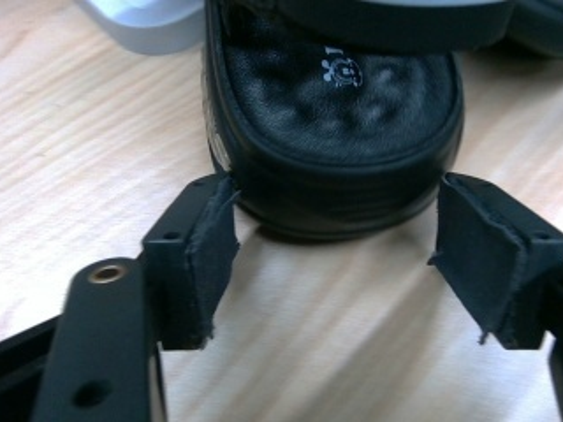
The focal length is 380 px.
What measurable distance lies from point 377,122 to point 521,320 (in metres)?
0.048

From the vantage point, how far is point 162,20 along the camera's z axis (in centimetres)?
13.6

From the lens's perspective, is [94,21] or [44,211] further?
[94,21]

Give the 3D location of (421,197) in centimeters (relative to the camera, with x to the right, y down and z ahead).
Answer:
(3.4, -0.3, 8.9)

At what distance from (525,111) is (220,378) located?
128mm

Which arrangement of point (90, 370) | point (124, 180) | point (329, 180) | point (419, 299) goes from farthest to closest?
point (124, 180), point (419, 299), point (329, 180), point (90, 370)

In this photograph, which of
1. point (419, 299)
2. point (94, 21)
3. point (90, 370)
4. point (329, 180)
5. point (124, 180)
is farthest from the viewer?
point (94, 21)

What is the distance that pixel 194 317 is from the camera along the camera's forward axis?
69 millimetres

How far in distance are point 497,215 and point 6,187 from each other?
0.135 m

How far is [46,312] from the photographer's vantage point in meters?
0.105

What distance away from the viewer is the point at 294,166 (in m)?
0.080

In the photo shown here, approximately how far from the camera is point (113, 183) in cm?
12.0

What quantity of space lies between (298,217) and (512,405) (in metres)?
0.070

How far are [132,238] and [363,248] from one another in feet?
0.216

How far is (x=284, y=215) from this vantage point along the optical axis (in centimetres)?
9.0

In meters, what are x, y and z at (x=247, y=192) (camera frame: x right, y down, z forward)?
(-0.008, -0.004, 0.092)

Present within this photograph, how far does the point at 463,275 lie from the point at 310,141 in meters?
0.043

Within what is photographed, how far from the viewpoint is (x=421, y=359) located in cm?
9.4

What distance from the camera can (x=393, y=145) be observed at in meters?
0.081

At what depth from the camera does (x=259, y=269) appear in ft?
0.348

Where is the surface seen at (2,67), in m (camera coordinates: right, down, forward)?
(-0.099, -0.051, 0.143)

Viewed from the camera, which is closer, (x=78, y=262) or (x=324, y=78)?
(x=324, y=78)

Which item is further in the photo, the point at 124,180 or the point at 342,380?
the point at 124,180
